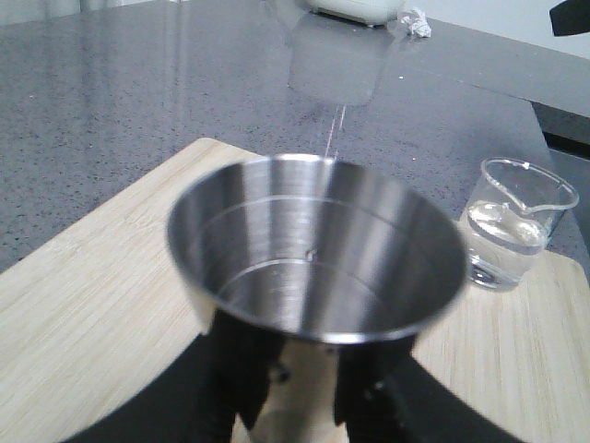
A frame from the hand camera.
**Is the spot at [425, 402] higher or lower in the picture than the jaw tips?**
lower

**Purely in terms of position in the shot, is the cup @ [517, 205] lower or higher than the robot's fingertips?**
higher

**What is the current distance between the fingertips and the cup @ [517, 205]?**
0.181 m

